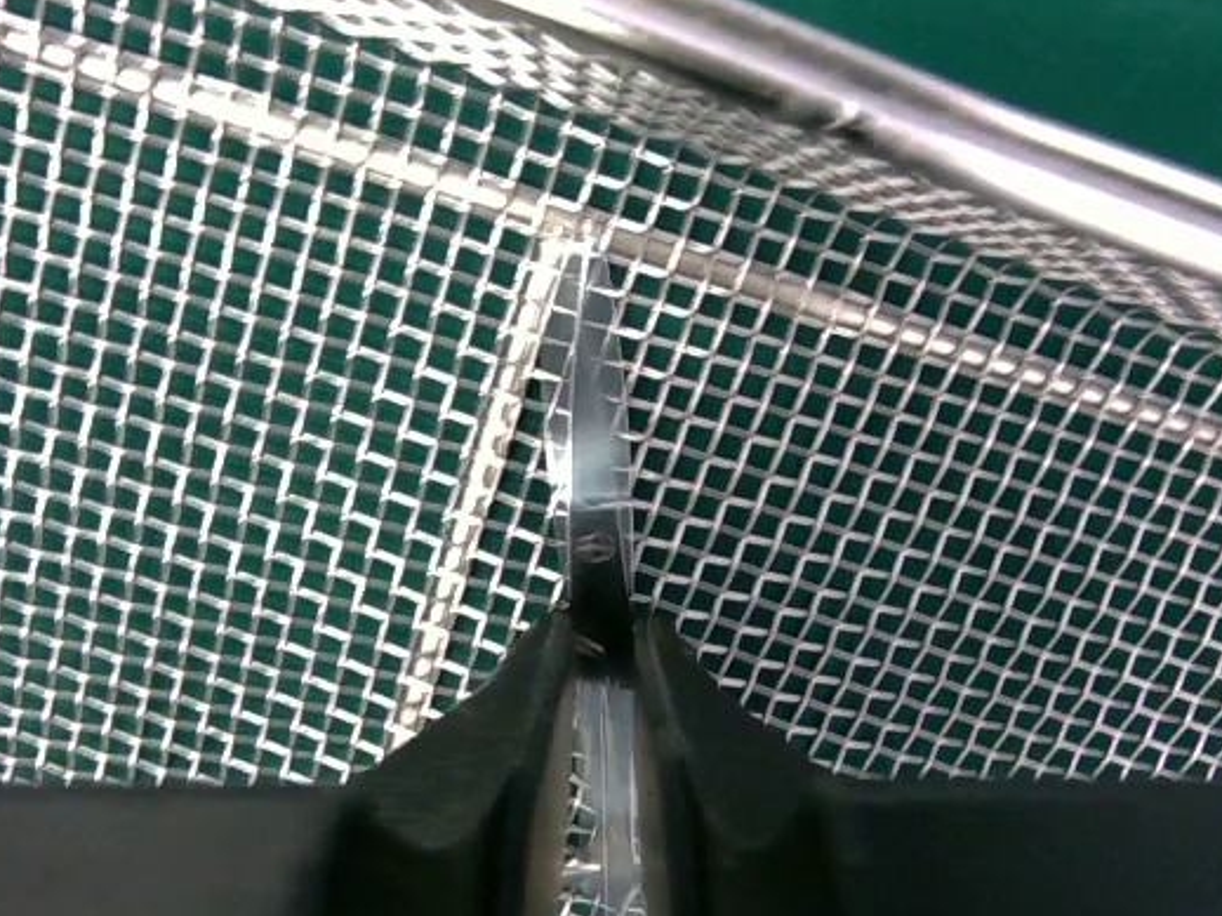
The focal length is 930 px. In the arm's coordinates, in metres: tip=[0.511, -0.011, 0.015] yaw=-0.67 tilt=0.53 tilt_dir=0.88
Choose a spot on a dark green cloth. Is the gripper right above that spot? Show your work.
Dark green cloth: at (1209, 57)
Where the gripper would land: (586, 619)
Error right in the image ≈ 0.084 m
Error up in the image ≈ 0.083 m
Image right, in the arm's axes = (cos(yaw), sin(yaw)) = (cos(-0.67), sin(-0.67)) = (0.784, -0.621)
Image up, in the arm's axes = (-sin(yaw), cos(yaw)) = (0.621, 0.784)
Move = error right × image right + error up × image up = 0.084 × (0.784, -0.621) + 0.083 × (0.621, 0.784) = (0.117, 0.013) m
New position = tip + move = (0.511, -0.011) + (0.117, 0.013) = (0.628, 0.002) m
Length of the move = √(0.117² + 0.013²) = 0.118 m
Lined up (within 0.02 m)? 0.118 ≥ 0.02, so no
